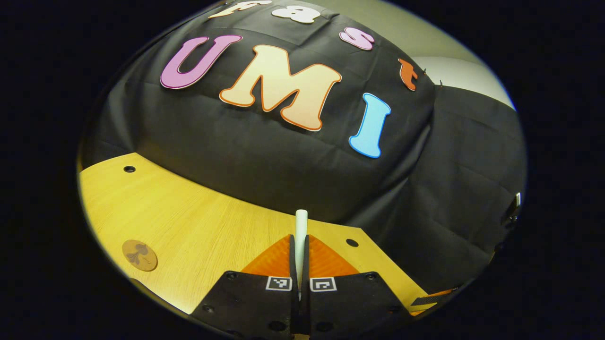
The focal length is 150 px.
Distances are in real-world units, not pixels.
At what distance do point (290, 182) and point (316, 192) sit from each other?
0.11 m

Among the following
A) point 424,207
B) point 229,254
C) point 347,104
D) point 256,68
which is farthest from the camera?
point 424,207

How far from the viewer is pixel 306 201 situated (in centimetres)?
57.8

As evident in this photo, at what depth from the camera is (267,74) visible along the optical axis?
1.231 ft

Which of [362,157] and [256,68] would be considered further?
[362,157]

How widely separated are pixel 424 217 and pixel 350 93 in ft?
2.40

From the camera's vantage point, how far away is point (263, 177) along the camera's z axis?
49.9cm

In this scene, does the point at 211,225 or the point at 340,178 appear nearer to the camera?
the point at 211,225

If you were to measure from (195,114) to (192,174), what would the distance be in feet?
0.76

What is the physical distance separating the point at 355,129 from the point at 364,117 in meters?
0.07

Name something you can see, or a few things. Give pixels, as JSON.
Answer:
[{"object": "round brown coaster", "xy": [139, 255]}]

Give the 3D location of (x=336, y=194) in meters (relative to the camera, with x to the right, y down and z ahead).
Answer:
(0.138, 0.099, 0.606)

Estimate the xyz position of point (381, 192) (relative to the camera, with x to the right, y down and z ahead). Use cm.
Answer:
(39.8, 11.4, 69.0)

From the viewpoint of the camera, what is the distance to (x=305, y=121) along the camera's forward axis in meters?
0.47

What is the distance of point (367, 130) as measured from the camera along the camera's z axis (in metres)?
0.54

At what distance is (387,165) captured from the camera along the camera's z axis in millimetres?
637

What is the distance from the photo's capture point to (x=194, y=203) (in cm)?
35.0

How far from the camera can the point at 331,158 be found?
542 mm
